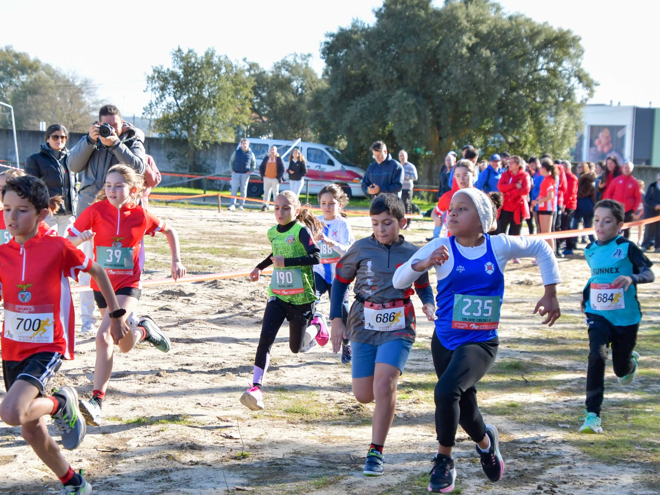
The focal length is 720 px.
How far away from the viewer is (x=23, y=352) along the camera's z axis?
3781 mm

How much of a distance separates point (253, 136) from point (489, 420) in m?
54.4

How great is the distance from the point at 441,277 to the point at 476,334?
375mm

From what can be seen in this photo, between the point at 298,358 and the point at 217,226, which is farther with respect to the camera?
the point at 217,226

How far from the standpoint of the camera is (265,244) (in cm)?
1525

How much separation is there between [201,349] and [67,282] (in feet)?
10.4

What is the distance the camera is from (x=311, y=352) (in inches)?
287

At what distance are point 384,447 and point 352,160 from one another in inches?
1220

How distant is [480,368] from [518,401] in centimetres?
213

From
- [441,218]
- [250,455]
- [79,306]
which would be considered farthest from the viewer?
[441,218]

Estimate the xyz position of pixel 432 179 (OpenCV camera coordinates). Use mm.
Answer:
(4866, -3248, 34483)

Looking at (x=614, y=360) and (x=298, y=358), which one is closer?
(x=614, y=360)

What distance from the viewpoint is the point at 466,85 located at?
104 ft

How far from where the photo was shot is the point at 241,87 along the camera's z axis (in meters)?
37.5

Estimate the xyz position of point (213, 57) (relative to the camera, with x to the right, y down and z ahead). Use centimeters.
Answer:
(-573, -933, 3554)

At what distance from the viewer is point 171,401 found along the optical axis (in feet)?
17.9

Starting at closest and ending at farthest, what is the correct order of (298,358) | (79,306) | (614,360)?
1. (614,360)
2. (298,358)
3. (79,306)

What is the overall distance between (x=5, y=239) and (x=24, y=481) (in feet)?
10.6

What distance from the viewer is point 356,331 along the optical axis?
4479 mm

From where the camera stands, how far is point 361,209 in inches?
1025

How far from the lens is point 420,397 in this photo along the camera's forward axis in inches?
230

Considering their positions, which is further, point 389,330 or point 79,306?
point 79,306

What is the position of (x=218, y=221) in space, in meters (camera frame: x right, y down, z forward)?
(-2.95, -0.68, 19.15)
